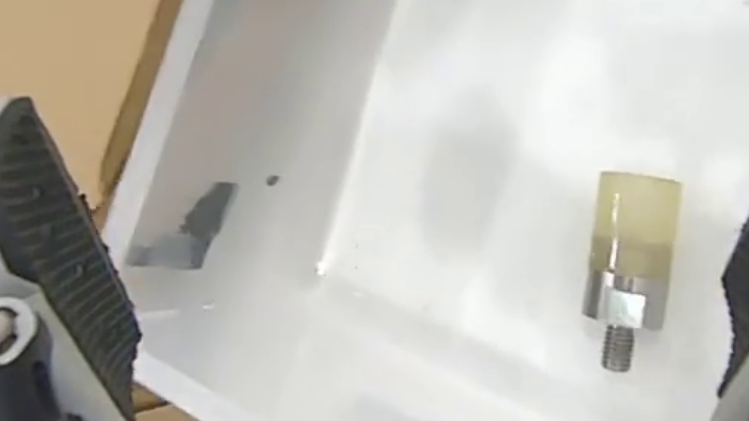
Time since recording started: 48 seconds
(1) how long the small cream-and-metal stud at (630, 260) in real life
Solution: 0.061 m.
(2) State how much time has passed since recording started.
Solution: 48 seconds
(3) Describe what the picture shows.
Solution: A small part with a translucent yellowish cylinder and a threaded metal end lies in a white bin, with dark ridged gripper fingers at the left and right edges.
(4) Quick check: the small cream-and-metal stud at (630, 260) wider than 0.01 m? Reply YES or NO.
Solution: YES
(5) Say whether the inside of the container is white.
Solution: Yes, it is white.
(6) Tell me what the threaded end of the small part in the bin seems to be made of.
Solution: Metal
